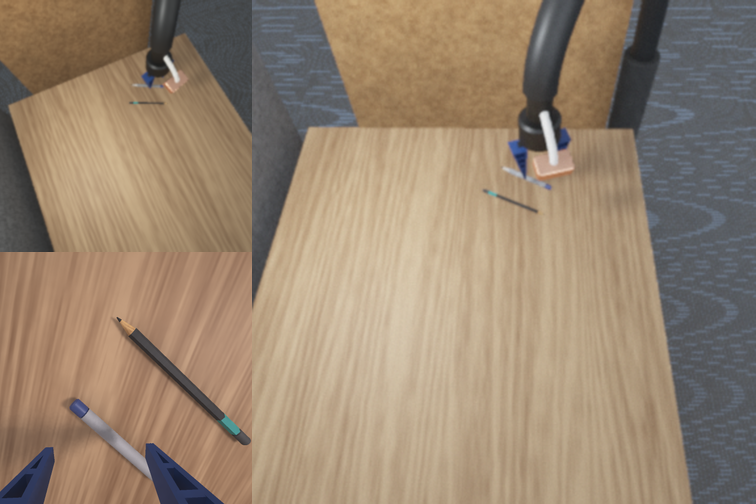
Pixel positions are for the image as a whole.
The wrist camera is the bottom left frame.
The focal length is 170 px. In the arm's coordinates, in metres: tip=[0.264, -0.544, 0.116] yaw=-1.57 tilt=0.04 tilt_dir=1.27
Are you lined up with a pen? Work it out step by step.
Pen: pixel (110, 436)
Going straight down, the gripper lands at: (100, 431)
Error right in the image ≈ 0.007 m
Error up in the image ≈ -0.004 m
Image right, in the arm's axes = (cos(yaw), sin(yaw)) = (cos(-1.57), sin(-1.57)) = (0.001, -1.000)
Image up, in the arm's axes = (-sin(yaw), cos(yaw)) = (1.000, 0.001)
Move = error right × image right + error up × image up = 0.007 × (0.001, -1.000) + (-0.004) × (1.000, 0.001) = (-0.004, -0.007) m
Goal = tip + move = (0.264, -0.544) + (-0.004, -0.007) = (0.260, -0.551) m
Distance to move = √((-0.004)² + (-0.007)²) = 0.008 m
Lined up (within 0.02 m)? 0.008 < 0.02, so yes
